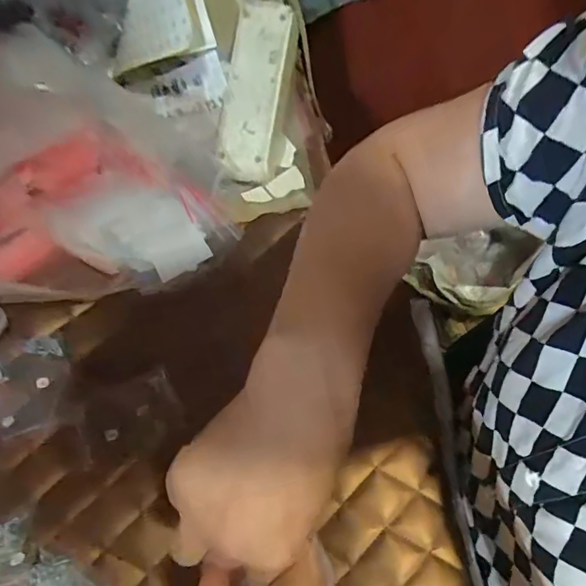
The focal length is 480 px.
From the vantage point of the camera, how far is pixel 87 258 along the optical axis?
1.771ft

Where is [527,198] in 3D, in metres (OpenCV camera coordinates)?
(0.144, -0.055, 0.283)

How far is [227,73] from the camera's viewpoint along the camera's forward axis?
61.4cm

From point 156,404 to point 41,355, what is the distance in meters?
0.128

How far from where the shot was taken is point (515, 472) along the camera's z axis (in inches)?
11.27

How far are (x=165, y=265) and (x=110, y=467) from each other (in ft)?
0.675

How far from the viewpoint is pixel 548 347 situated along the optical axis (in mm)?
263

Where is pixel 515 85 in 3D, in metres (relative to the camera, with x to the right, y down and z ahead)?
(0.125, -0.111, 0.271)

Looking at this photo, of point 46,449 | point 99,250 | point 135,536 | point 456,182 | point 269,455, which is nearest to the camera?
point 269,455

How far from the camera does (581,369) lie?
0.243 metres

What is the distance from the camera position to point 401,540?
1.151ft

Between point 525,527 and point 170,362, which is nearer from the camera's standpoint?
point 525,527

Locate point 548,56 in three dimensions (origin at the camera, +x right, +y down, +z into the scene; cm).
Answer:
(13.7, -12.2, 25.8)

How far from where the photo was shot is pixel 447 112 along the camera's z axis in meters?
0.331

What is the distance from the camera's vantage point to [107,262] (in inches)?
21.12

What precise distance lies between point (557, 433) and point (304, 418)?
0.520ft

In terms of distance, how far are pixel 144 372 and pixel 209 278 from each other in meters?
0.110

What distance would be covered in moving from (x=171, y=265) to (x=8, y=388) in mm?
187

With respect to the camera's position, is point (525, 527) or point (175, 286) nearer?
point (525, 527)

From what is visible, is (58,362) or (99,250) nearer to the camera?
(58,362)

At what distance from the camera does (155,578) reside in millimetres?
382

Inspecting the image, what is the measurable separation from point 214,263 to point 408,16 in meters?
0.491

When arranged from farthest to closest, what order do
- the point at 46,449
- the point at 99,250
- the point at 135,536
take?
the point at 99,250 > the point at 46,449 > the point at 135,536
